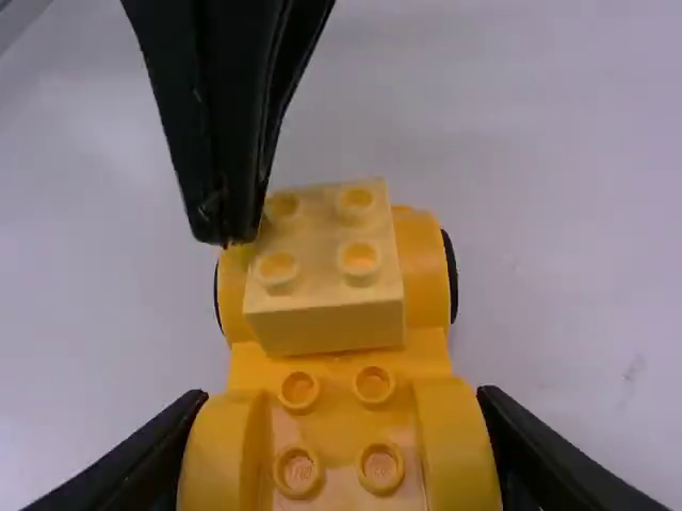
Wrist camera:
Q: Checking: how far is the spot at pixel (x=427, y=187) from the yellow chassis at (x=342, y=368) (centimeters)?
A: About 8.5 cm
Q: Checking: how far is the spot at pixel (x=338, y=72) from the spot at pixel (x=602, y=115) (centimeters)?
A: About 12.1 cm
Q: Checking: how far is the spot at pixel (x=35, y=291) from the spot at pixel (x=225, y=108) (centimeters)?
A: About 12.4 cm
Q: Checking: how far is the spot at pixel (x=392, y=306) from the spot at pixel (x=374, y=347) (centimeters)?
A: About 1.5 cm
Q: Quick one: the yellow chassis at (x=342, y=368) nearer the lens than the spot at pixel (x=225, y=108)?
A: No
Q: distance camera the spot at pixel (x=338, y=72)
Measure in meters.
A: About 0.210 m
